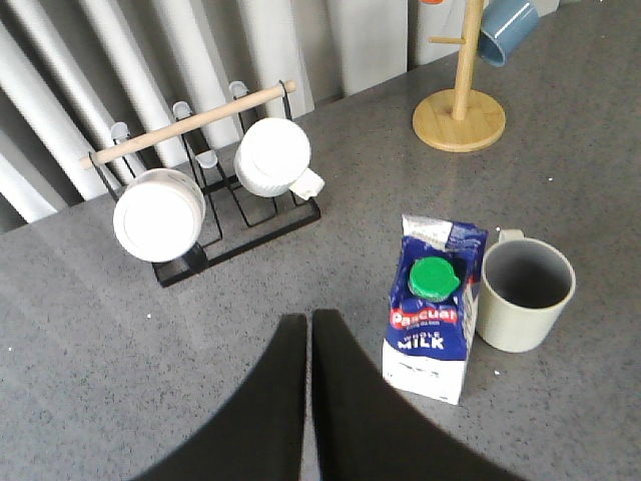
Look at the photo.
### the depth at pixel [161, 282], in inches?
24.4in.

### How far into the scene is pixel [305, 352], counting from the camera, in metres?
0.093m.

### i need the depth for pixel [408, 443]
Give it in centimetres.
6.6cm.

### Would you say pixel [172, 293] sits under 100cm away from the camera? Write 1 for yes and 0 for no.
1

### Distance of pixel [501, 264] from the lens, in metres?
0.508m.

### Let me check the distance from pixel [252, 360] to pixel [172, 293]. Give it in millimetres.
144mm.

